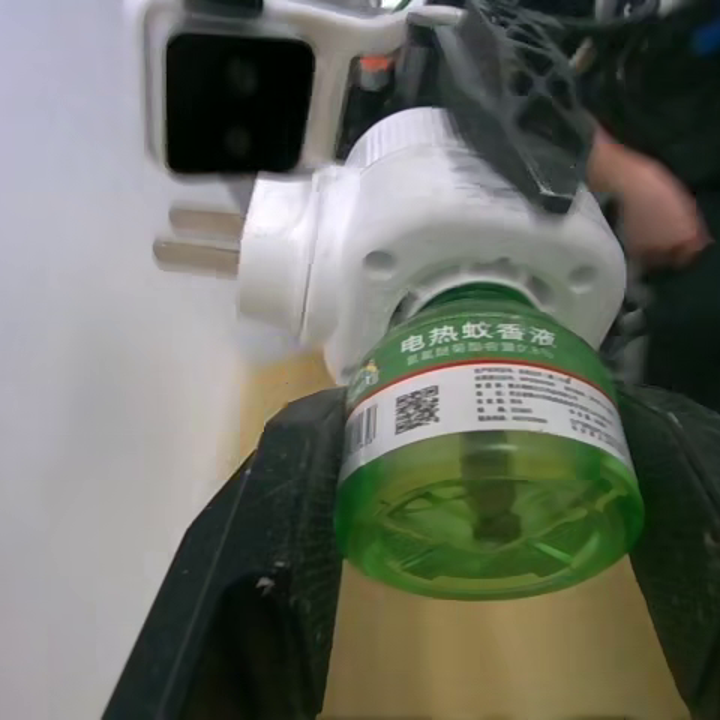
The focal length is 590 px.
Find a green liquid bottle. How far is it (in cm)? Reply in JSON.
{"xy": [489, 488], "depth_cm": 6.9}
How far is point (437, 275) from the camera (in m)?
0.104
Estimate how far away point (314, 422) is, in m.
0.079
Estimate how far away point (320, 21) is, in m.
0.158
